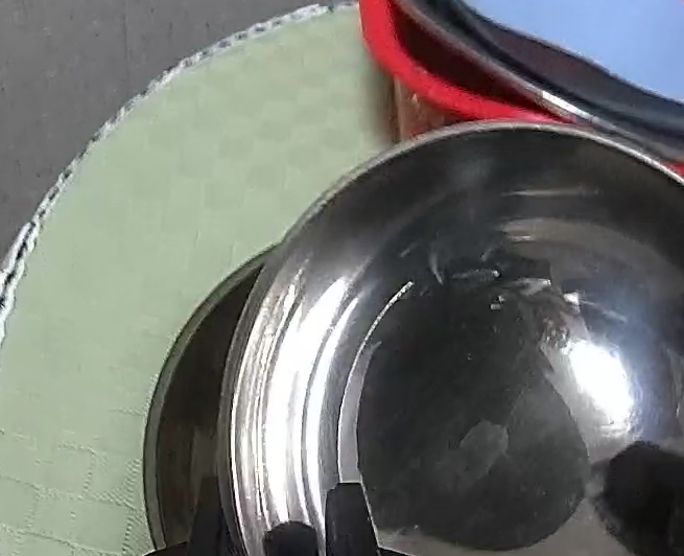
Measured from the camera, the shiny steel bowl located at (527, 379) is 172 millimetres away.
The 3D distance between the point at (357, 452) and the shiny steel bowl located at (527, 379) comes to 53 millimetres.
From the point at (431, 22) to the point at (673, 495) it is 206 millimetres.
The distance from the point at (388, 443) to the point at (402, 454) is 5 millimetres.
